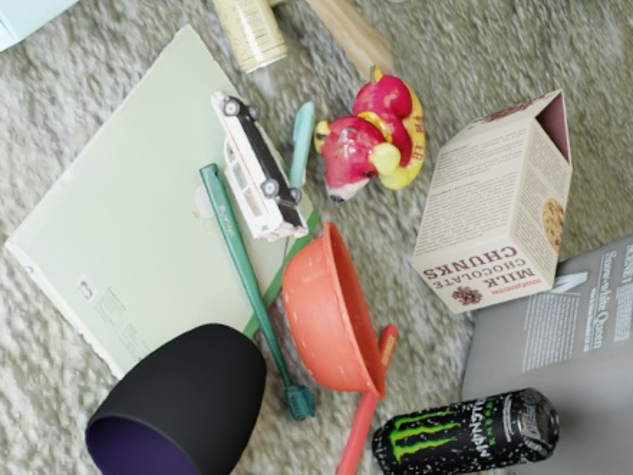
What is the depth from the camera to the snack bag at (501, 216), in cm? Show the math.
Edge pixels: (512, 106), (478, 309)
True span across the view ≈ 17.8 cm
Span in the image = sqrt((512 - 478)^2 + (309 - 106)^2) = 206 px
Focal length ≈ 1320 px
Distance = focal length * true span / span in the image = 1320 * 17.8 / 206 = 114.1 cm
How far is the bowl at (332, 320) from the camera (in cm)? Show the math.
Edge pixels: (322, 223), (378, 397)
True span across the view ≈ 12.9 cm
Span in the image = sqrt((378 - 322)^2 + (397 - 223)^2) = 183 px
Distance = focal length * true span / span in the image = 1320 * 12.9 / 183 = 93.0 cm
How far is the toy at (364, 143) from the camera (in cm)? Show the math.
Edge pixels: (383, 73), (384, 187)
True span across the view ≈ 9.0 cm
Span in the image = sqrt((384 - 383)^2 + (187 - 73)^2) = 114 px
Distance = focal length * true span / span in the image = 1320 * 9.0 / 114 = 104.2 cm
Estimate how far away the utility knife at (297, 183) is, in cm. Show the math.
Edge pixels: (305, 102), (293, 253)
True span across the view ≈ 11.0 cm
Span in the image = sqrt((305 - 293)^2 + (253 - 102)^2) = 151 px
Distance = focal length * true span / span in the image = 1320 * 11.0 / 151 = 96.2 cm
